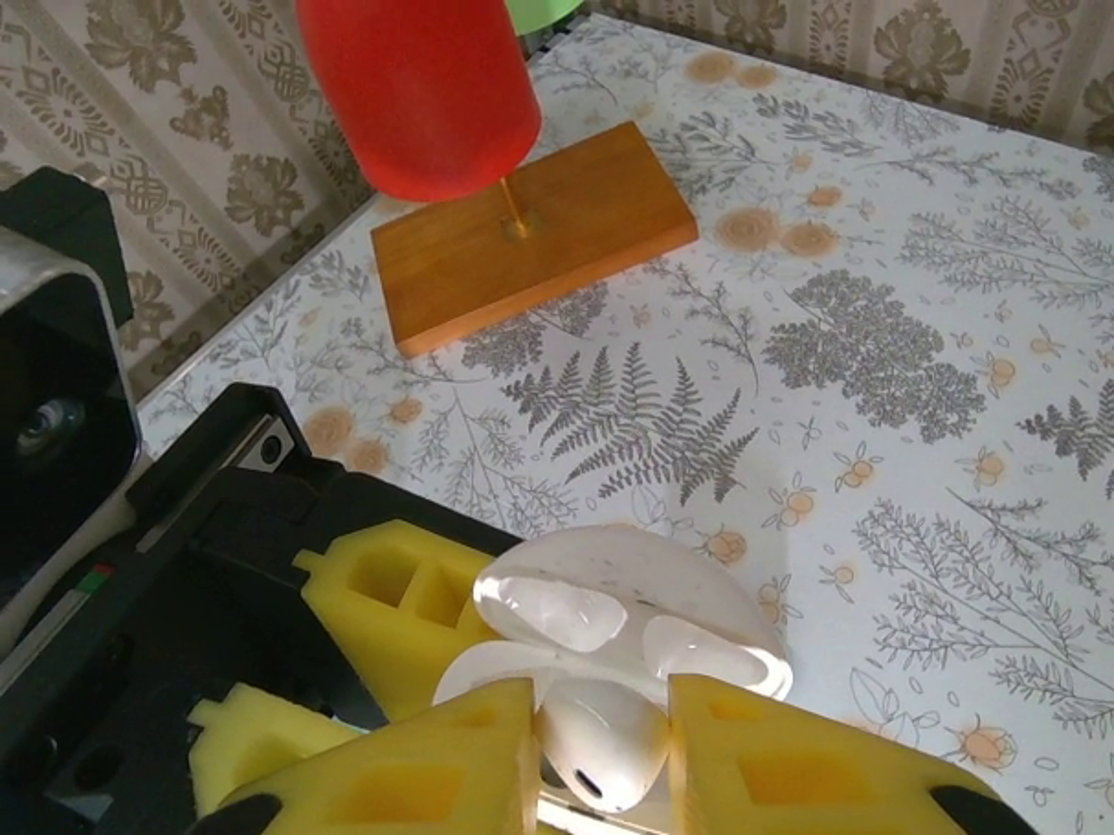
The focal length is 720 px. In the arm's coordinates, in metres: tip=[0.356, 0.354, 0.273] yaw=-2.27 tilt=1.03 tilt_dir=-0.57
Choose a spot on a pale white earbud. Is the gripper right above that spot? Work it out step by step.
Pale white earbud: at (606, 742)
Spot straight below the gripper: (601, 713)
Error right in the image ≈ 0.002 m
Error up in the image ≈ -0.004 m
Image right, in the arm's axes = (cos(yaw), sin(yaw)) = (cos(-2.27), sin(-2.27)) = (-0.644, -0.765)
Image up, in the arm's axes = (-sin(yaw), cos(yaw)) = (0.765, -0.644)
Move = error right * image right + error up * image up = 0.002 * (-0.644, -0.765) + (-0.004) * (0.765, -0.644) = (-0.004, 0.001) m
Goal = tip + move = (0.356, 0.354) + (-0.004, 0.001) = (0.352, 0.355) m
Distance to move = sqrt((-0.004)^2 + 0.001^2) = 0.004 m
Lined up (within 0.02 m)? 0.004 < 0.02, so yes
